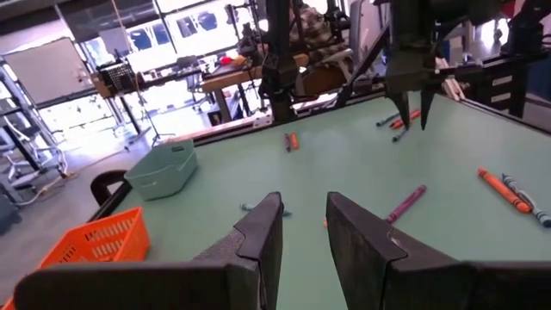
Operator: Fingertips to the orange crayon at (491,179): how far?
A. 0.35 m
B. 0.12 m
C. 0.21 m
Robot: A
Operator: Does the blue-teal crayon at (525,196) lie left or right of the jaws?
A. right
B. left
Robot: A
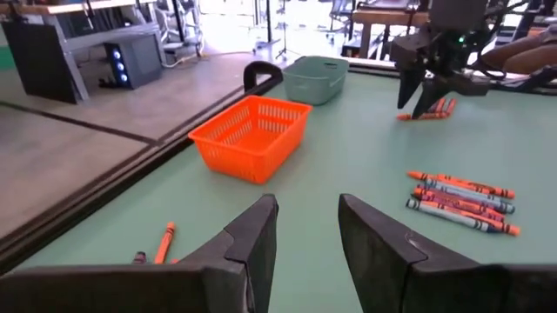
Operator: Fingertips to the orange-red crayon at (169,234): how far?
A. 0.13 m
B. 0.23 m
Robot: B
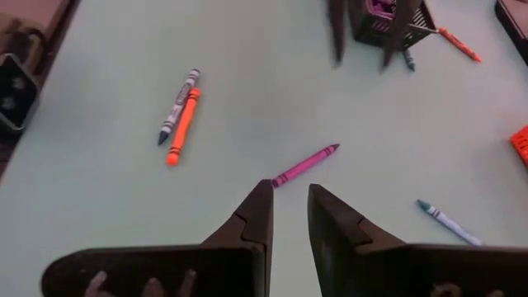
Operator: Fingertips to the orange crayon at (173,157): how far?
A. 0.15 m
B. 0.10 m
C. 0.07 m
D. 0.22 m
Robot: A
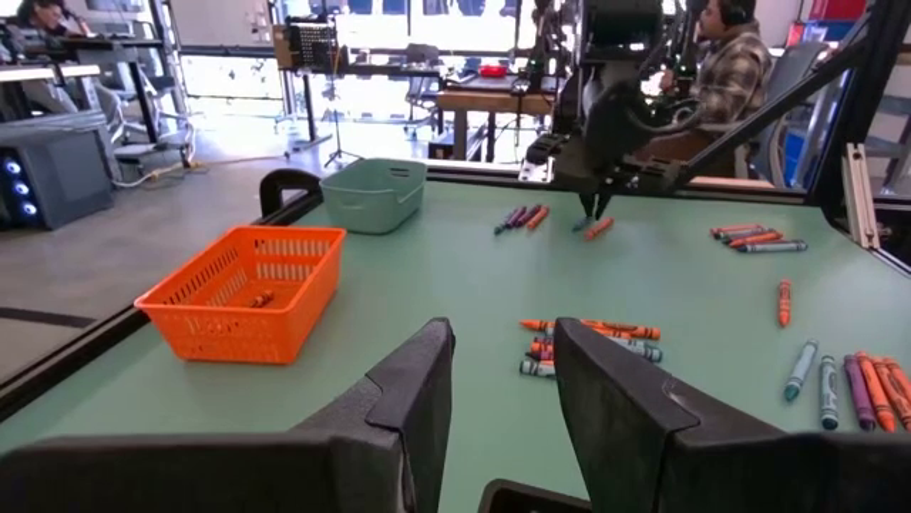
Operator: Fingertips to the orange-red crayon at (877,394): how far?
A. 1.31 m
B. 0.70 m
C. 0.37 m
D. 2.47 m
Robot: C
